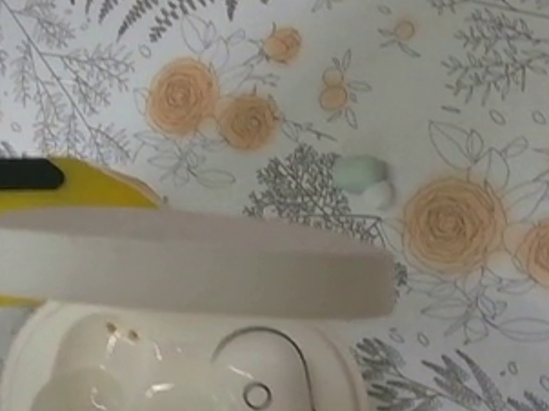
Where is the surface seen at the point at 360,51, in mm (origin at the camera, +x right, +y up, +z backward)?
(38, 69, -321)

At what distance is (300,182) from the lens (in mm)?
320

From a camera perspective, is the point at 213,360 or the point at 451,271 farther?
the point at 451,271

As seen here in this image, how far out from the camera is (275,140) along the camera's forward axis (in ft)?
1.08

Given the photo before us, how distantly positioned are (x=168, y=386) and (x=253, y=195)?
0.718 feet

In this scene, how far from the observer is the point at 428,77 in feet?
1.00

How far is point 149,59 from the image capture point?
0.37 meters

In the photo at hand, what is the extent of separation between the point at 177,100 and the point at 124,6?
0.07m

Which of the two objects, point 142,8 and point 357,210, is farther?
point 142,8

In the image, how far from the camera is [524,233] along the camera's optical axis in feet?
0.92

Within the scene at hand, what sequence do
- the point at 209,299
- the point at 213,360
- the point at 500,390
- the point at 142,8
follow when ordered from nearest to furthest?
1. the point at 209,299
2. the point at 213,360
3. the point at 500,390
4. the point at 142,8

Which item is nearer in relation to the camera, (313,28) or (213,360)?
(213,360)

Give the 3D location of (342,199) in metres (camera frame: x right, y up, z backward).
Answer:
(0.029, 0.003, -0.311)

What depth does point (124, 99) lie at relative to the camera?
36.8cm

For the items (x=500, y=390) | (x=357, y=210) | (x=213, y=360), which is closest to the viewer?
(x=213, y=360)

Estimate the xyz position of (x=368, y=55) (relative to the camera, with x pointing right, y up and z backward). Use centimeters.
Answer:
(4.1, 6.7, -31.9)

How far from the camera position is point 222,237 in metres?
0.09

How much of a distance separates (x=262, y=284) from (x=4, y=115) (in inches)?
14.19

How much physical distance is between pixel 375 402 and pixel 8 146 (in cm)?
24.6

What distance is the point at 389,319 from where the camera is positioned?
293 millimetres

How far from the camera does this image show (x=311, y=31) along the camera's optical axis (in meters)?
0.33

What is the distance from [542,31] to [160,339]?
23.7cm

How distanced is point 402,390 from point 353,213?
7.5 centimetres
